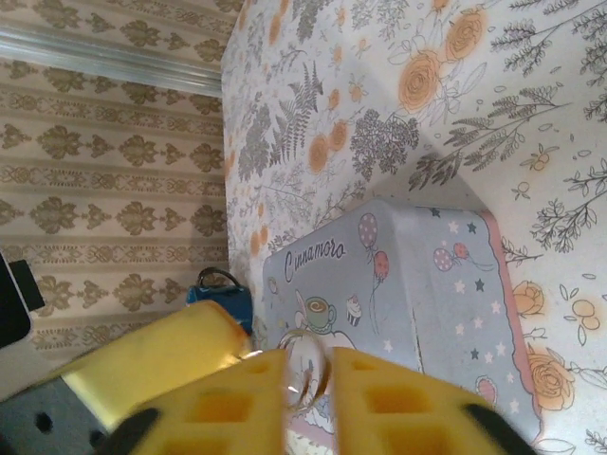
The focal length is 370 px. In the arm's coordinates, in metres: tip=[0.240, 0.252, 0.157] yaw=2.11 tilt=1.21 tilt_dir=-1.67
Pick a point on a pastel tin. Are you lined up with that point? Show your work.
Pastel tin: at (417, 275)
Spot straight below the gripper: right of the image
Gap right in the image ≈ -0.041 m
Gap up in the image ≈ 0.025 m
Image right, in the arm's axes = (cos(yaw), sin(yaw)) = (cos(2.11), sin(2.11)) = (-0.513, 0.858)
Image up, in the arm's axes = (-sin(yaw), cos(yaw)) = (-0.858, -0.513)
Move = gap right × image right + gap up × image up = -0.041 × (-0.513, 0.858) + 0.025 × (-0.858, -0.513) = (0.000, -0.048) m
New position = tip + move = (0.240, 0.252) + (0.000, -0.048) = (0.240, 0.204) m
Distance to move = √(0.000² + (-0.048)²) = 0.048 m
Lined up (within 0.02 m)? 0.048 ≥ 0.02, so no
